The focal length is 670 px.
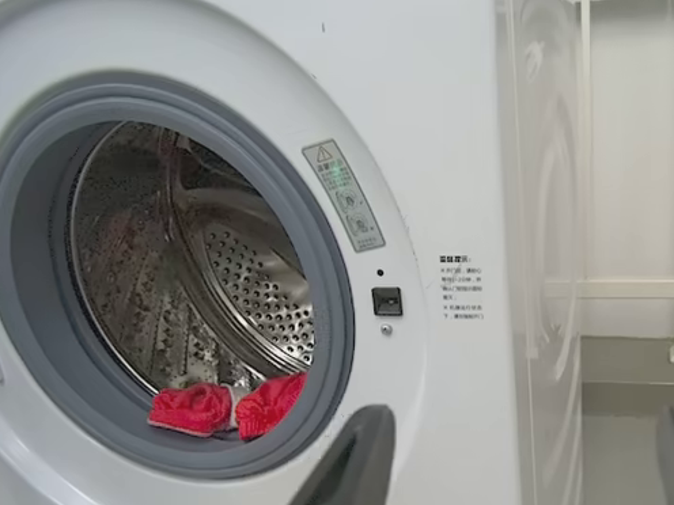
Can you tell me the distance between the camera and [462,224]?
45.5 cm

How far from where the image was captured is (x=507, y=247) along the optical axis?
453mm

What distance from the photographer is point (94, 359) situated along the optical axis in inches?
28.46

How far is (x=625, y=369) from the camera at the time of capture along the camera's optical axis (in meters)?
1.290

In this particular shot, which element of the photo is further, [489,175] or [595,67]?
[595,67]

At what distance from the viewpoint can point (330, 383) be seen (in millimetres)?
546

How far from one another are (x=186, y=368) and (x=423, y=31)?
2.046 ft

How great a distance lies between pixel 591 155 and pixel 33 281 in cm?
109.4

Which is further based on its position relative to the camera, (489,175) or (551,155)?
(551,155)

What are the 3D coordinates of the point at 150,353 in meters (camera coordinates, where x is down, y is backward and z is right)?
(0.131, -0.911, -0.231)

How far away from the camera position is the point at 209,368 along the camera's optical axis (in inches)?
37.96

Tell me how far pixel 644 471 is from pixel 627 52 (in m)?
0.863

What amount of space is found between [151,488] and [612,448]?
2.679ft

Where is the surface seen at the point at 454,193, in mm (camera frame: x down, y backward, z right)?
(-40, -453, 77)

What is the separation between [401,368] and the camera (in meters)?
0.519

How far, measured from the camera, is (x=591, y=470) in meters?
1.053

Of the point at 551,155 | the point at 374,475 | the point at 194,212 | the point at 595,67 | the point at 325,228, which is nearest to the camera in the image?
the point at 374,475

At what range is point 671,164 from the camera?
53.24 inches

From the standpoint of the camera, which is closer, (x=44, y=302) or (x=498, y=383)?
(x=498, y=383)

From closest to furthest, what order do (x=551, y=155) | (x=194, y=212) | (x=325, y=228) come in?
(x=325, y=228) → (x=551, y=155) → (x=194, y=212)

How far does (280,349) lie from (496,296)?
0.620 meters

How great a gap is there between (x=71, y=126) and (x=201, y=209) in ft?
1.408

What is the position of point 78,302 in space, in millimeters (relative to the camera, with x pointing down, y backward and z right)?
(53, -732, -247)
